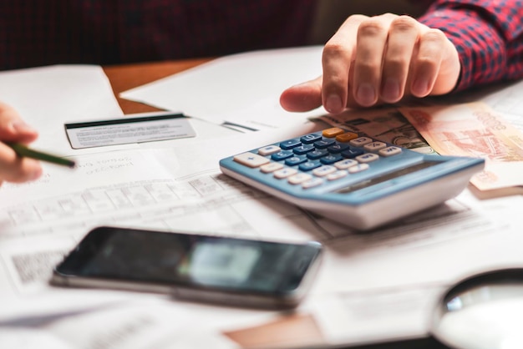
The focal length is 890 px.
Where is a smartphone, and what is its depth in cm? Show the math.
Position in the image: (191, 266)
Endpoints: (63, 259), (314, 274)
Span in the image = sqrt((314 - 63)^2 + (274 - 259)^2) = 251 px
Real span ≈ 12.3 cm
Depth = focal length * real span / span in the image = 890 * 12.3 / 251 = 43.6 cm
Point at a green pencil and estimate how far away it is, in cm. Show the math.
Position in the image: (40, 155)
Endpoints: (7, 144), (74, 164)
Span in the image = sqrt((74 - 7)^2 + (164 - 144)^2) = 70 px
Real span ≈ 3.8 cm
Depth = focal length * real span / span in the image = 890 * 3.8 / 70 = 48.3 cm
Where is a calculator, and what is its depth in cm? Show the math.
Position in the image: (352, 175)
Endpoints: (220, 165), (465, 185)
Span in the image = sqrt((465 - 220)^2 + (185 - 165)^2) = 246 px
Real span ≈ 13.8 cm
Depth = focal length * real span / span in the image = 890 * 13.8 / 246 = 49.9 cm
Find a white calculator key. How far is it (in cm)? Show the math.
Position in the image: (251, 159)
Endpoints: (234, 158), (268, 161)
Span in the image = sqrt((268 - 234)^2 + (161 - 158)^2) = 34 px
Real span ≈ 2.1 cm
Depth = focal length * real span / span in the image = 890 * 2.1 / 34 = 55.0 cm
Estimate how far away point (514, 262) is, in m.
0.449
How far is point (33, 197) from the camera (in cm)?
51.6
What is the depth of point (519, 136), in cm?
58.6
